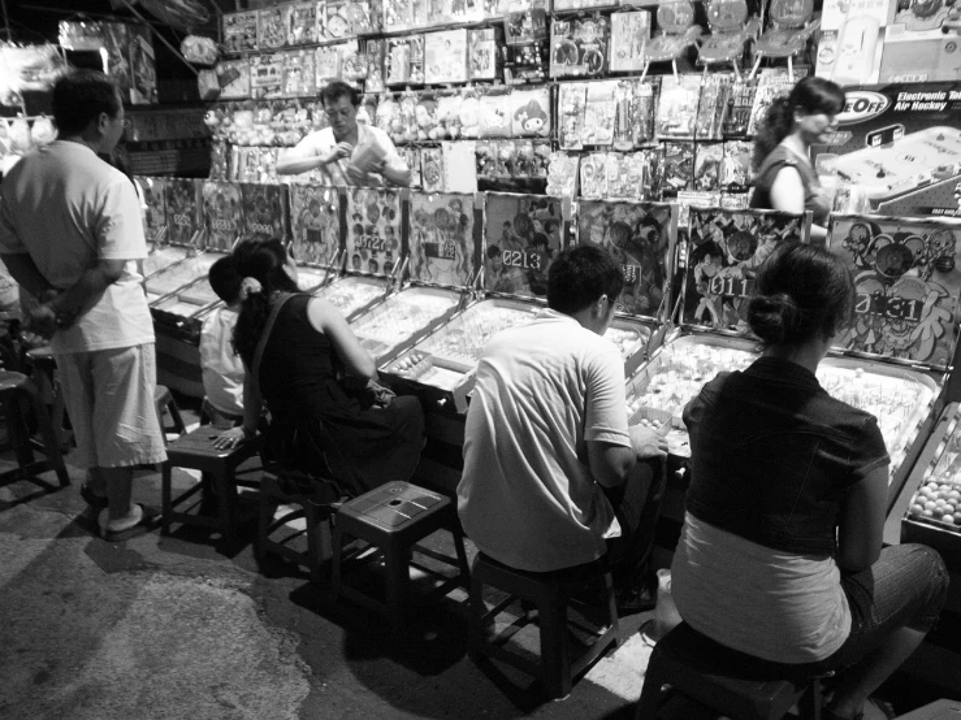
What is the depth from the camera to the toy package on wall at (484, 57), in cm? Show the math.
Edge pixels: (483, 28), (483, 80)
Physical span across the view ≈ 37.8 cm
Span in the image = 80 - 28 = 52 px
Focal length ≈ 760 px
Distance from the camera = focal length × physical span / span in the image = 760 × 37.8 / 52 = 552.5 cm
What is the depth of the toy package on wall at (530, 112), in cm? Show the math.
Edge pixels: (530, 89), (530, 137)
Physical span across the view ≈ 33.2 cm
Span in the image = 137 - 89 = 48 px
Distance from the camera = focal length × physical span / span in the image = 760 × 33.2 / 48 = 525.7 cm
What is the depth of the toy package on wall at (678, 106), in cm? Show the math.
Edge pixels: (681, 74), (674, 138)
Physical span across the view ≈ 39.8 cm
Span in the image = √((681 - 674)² + (138 - 74)²) = 64 px
Distance from the camera = focal length × physical span / span in the image = 760 × 39.8 / 64 = 472.6 cm
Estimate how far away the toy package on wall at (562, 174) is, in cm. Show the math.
Edge pixels: (562, 150), (562, 197)
Physical span across the view ≈ 32.4 cm
Span in the image = 197 - 150 = 47 px
Distance from the camera = focal length × physical span / span in the image = 760 × 32.4 / 47 = 523.9 cm
